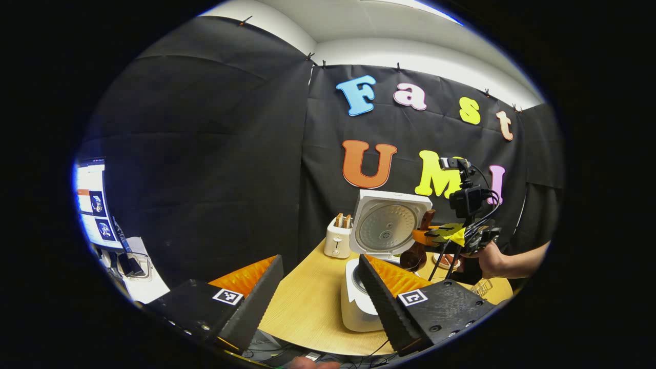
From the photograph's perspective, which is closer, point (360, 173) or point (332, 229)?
point (332, 229)

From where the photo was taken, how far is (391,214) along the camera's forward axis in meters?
0.42

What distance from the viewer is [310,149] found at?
950mm

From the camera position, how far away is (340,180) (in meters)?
0.94

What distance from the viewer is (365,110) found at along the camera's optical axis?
872 millimetres

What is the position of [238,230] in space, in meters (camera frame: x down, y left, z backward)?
(0.239, 0.420, -0.664)

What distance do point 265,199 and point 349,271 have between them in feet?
1.85

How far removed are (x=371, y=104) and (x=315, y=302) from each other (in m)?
1.11

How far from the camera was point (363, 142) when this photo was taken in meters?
0.89

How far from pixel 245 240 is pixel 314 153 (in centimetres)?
66.8

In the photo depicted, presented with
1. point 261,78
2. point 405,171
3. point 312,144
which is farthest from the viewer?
point 312,144

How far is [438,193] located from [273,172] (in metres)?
0.93

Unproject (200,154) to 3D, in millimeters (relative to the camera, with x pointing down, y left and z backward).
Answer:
(-140, 493, -487)

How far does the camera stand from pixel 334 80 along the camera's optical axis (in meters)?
0.88

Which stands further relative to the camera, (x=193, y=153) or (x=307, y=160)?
(x=307, y=160)

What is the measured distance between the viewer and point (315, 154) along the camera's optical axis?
94.8 centimetres

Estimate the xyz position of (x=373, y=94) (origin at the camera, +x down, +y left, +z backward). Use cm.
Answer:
(-64.4, -28.9, -83.9)

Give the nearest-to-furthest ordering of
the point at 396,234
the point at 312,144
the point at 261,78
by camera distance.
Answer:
1. the point at 396,234
2. the point at 261,78
3. the point at 312,144

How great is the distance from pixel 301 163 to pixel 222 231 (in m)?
0.62

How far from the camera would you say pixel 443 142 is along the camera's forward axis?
0.76 meters

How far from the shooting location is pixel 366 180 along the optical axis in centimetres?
90.6

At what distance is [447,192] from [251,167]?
1.06 m

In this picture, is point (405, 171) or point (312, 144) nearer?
point (405, 171)
